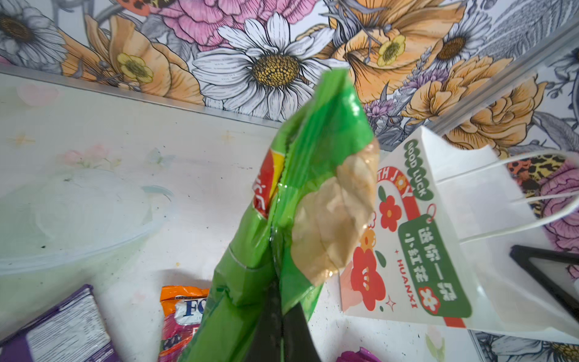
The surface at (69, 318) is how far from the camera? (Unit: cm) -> 24 centimeters
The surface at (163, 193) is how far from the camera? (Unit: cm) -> 37 centimeters
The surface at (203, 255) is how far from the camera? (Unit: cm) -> 35 centimeters
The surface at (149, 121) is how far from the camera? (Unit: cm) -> 41 centimeters
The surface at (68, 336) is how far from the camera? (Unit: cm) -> 23 centimeters
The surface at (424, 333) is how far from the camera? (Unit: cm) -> 47 centimeters
